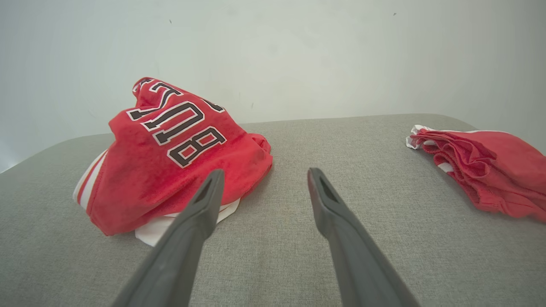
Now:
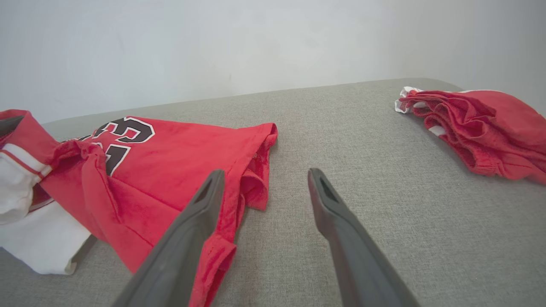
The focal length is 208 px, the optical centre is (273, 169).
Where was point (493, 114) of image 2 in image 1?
[494, 157]
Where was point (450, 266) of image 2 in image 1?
[454, 294]
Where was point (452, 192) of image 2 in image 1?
[458, 225]
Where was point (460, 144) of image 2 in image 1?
[465, 182]
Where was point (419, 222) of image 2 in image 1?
[426, 252]
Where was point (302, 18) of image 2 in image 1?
[321, 56]
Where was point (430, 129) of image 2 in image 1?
[439, 166]
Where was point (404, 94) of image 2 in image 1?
[415, 132]
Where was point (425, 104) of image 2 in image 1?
[434, 142]
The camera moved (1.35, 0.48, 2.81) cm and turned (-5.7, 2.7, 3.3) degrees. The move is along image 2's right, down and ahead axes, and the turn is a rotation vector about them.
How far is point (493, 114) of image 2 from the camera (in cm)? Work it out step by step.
In image 1: (494, 157)
Lens distortion: too large to triangulate
Estimated depth ≈ 16.9 cm
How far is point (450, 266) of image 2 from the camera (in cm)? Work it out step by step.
In image 1: (454, 294)
Lens distortion: too large to triangulate
Estimated depth ≈ 14.2 cm
